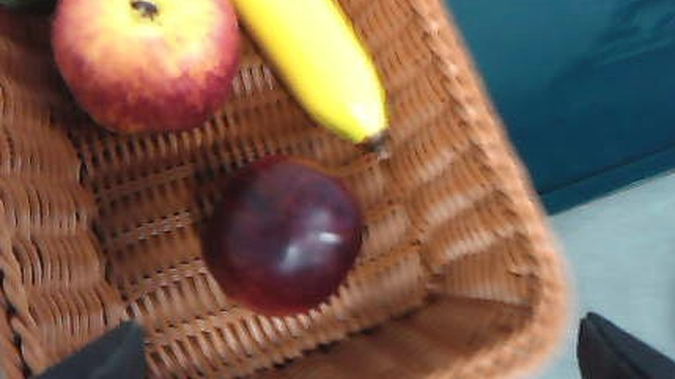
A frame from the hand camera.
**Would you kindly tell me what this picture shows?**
A brown woven basket holds a yellow banana, a red and yellow round fruit and a dark plum-like fruit, with dark gripper tips at the bottom edge.

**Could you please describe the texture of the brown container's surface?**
It has a woven, wicker-like texture.

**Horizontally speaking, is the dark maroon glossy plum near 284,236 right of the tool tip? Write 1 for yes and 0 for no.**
0

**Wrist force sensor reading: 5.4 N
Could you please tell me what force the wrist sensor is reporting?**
5.4 N

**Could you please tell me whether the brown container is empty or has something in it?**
It has something in it.

